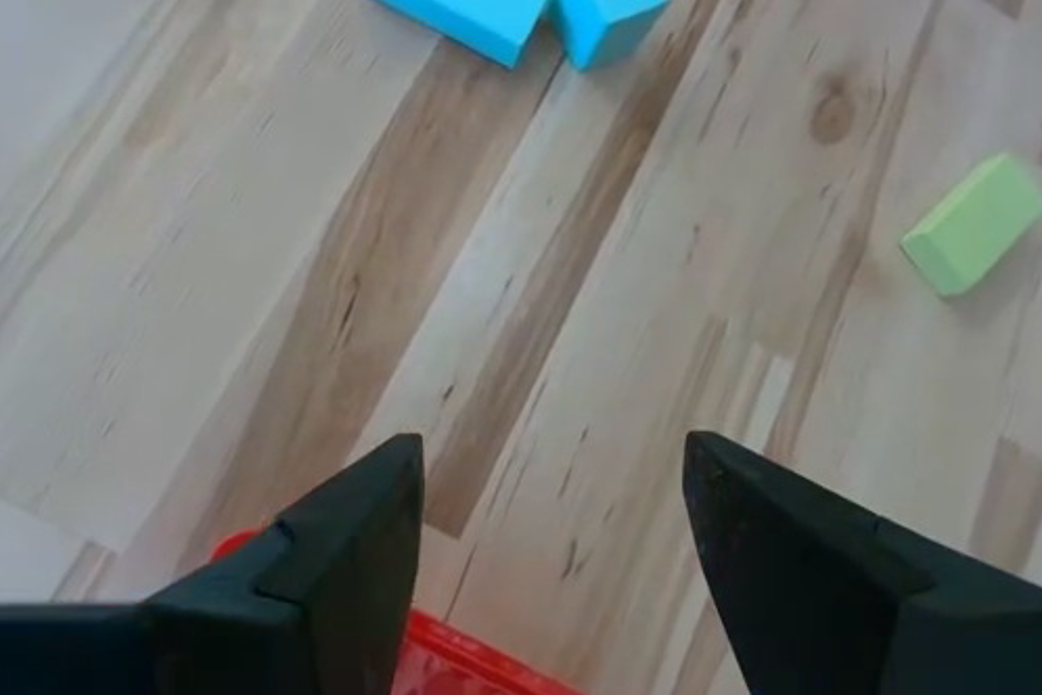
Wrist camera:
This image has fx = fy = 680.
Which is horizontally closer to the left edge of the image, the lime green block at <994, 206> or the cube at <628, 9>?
the cube
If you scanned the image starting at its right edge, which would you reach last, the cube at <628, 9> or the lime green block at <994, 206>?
the cube
